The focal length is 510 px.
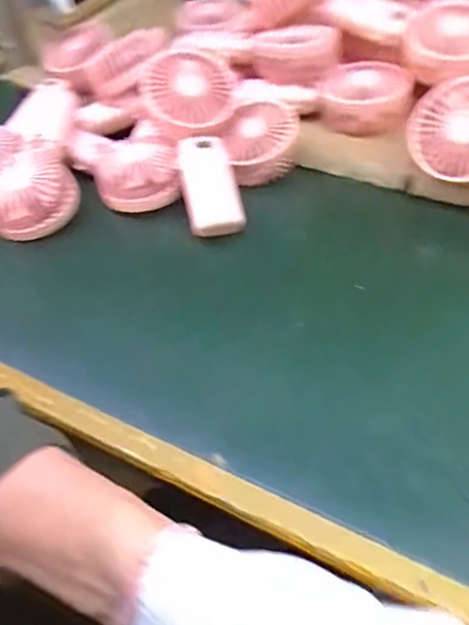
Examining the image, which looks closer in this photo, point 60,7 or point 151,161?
point 151,161

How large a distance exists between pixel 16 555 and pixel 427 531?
0.738ft

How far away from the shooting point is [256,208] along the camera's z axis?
0.486 m

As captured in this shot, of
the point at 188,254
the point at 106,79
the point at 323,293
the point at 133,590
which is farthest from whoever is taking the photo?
the point at 106,79

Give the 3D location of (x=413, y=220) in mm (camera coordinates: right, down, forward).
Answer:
(168, -86, 482)

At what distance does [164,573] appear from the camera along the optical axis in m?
0.201

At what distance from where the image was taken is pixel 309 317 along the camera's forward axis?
412mm

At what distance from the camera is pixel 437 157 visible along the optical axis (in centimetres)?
45.0

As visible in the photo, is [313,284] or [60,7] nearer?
[313,284]

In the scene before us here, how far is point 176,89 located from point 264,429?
1.054 ft

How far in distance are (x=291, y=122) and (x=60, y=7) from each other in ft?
1.520

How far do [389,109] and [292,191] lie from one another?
0.137m

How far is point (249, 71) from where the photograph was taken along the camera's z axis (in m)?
0.576

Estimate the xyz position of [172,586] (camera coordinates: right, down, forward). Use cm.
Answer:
(-2.4, 10.5, 19.8)

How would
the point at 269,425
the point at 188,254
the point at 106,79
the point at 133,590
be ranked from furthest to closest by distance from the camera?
the point at 106,79
the point at 188,254
the point at 269,425
the point at 133,590

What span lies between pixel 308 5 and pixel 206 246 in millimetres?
305

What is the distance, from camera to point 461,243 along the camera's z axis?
0.459 meters

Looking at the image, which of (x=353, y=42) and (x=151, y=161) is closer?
(x=151, y=161)

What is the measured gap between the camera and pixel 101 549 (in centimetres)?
22.1

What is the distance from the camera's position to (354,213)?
1.589ft

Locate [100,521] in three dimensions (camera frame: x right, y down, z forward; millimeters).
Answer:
(-60, 94, 231)

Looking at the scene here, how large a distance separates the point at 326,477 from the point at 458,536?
0.081 metres

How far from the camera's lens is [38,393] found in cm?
36.8
